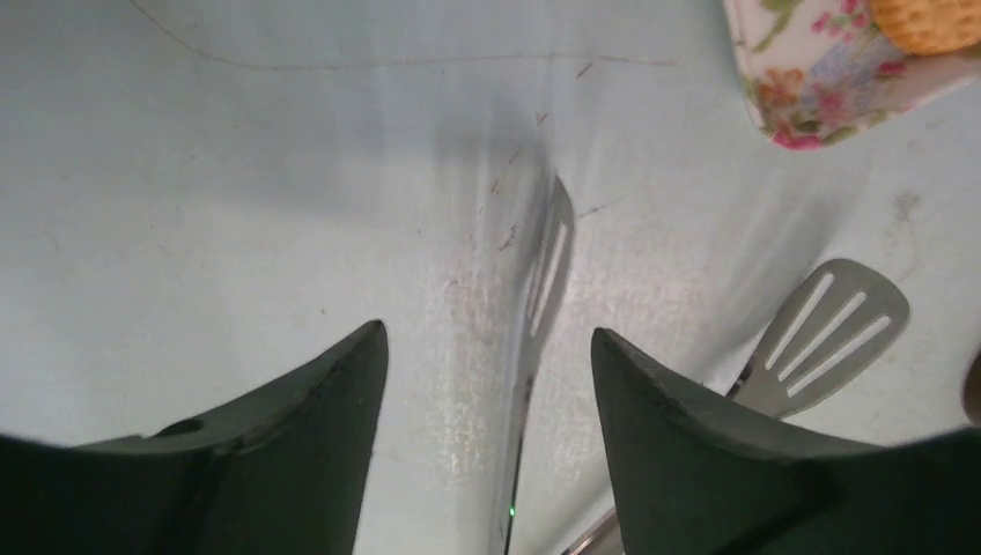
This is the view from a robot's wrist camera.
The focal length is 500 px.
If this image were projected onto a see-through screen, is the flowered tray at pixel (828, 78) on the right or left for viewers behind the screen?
left
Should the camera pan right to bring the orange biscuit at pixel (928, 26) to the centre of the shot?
yes
